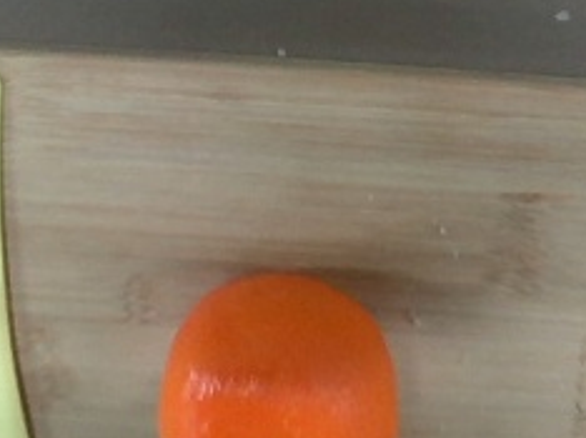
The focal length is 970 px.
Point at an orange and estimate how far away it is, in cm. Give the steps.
Position in the image: (279, 391)
Opposite edges: (161, 399), (396, 399)
Size in the image = 396 - 161 = 235 px
True size: about 7.0 cm
Distance = focal length * true size / size in the image = 970 * 7.0 / 235 = 28.9 cm
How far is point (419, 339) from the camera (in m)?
0.33
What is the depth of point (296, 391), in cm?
27.5
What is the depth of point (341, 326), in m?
0.29
